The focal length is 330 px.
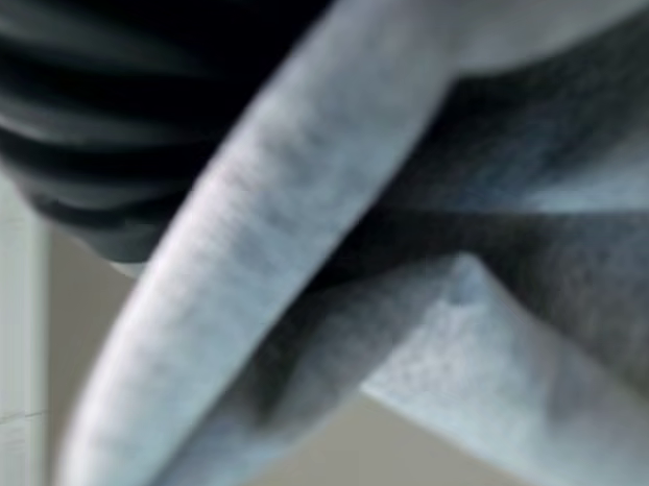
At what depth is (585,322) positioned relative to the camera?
2.64 inches

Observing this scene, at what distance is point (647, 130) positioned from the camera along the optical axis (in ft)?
0.233

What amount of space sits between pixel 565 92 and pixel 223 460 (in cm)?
11.5

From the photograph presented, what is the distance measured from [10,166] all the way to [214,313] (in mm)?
49

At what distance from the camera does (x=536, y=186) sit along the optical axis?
0.259 ft

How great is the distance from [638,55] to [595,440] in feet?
0.262

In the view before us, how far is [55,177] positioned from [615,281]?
12.3cm

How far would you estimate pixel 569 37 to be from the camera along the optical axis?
0.215 feet

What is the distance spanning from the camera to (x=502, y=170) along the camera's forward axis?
3.16 inches

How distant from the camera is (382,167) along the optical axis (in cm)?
6.4

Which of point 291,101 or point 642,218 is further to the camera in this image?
point 642,218

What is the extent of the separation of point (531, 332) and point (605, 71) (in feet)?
0.191

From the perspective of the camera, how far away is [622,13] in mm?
65

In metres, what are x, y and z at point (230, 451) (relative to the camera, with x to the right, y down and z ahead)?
(-0.022, 0.048, 0.073)

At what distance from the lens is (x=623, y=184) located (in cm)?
7.6

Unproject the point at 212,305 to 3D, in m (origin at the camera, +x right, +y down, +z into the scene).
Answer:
(-0.021, 0.012, 0.060)

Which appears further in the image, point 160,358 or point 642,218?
point 642,218

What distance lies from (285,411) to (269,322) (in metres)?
0.025

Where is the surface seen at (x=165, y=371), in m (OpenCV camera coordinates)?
(-0.030, 0.025, 0.061)

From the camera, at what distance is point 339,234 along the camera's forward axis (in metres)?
0.066
